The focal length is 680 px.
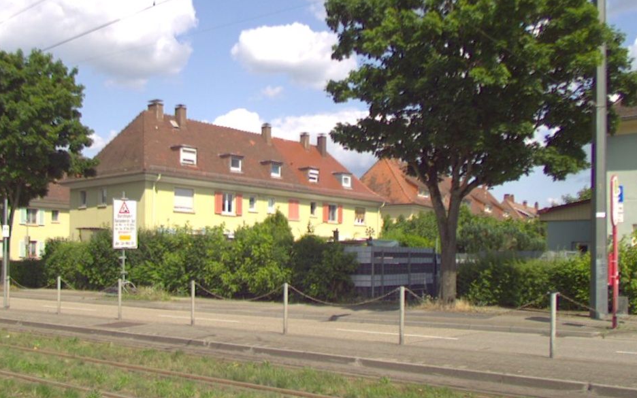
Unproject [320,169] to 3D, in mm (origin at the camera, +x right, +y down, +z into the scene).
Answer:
(-35, -2241, 55518)

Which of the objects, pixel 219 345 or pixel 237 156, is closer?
pixel 219 345

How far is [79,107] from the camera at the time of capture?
34410 millimetres

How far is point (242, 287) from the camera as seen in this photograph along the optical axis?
26395 millimetres

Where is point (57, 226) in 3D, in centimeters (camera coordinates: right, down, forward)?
(-2358, 231, 5888)

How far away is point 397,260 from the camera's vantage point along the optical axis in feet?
84.7

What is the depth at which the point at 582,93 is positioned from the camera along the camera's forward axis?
2174 centimetres

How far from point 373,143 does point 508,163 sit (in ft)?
13.4

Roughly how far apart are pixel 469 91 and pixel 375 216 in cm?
3865

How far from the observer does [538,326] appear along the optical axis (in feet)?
59.8

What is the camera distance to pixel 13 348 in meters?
11.8

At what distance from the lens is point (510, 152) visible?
64.1ft

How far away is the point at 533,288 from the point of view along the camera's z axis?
22478 mm

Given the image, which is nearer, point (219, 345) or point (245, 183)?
point (219, 345)

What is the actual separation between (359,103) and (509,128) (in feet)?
15.9

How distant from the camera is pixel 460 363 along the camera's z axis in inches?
382

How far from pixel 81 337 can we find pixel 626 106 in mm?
16837

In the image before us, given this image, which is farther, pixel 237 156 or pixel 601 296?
pixel 237 156

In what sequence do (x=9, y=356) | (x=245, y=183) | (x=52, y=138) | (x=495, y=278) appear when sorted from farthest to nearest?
1. (x=245, y=183)
2. (x=52, y=138)
3. (x=495, y=278)
4. (x=9, y=356)

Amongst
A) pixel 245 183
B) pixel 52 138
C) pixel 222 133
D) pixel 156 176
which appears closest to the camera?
pixel 52 138

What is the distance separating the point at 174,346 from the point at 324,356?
3.08 meters

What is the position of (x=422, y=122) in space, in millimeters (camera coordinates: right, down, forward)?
(3220, -2364, 22517)

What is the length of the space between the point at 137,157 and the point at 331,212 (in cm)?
1774
